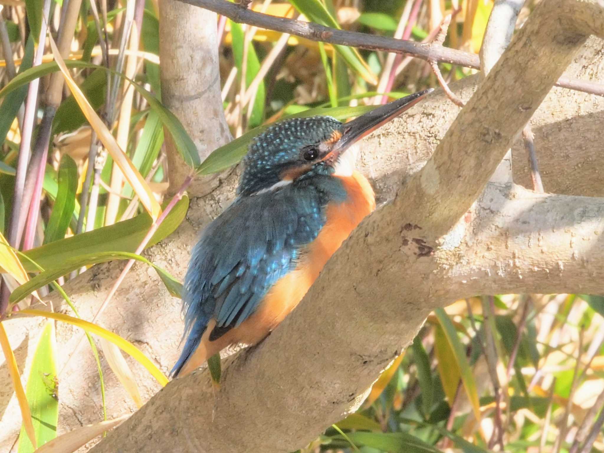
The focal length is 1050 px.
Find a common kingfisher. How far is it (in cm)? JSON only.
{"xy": [276, 229], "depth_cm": 41.7}
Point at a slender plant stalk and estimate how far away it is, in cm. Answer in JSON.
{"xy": [137, 252], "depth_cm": 41.3}
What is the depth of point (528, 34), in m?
0.269
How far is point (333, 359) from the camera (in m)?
0.343
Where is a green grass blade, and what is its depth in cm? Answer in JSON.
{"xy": [244, 139], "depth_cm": 44.4}
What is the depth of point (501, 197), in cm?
30.4
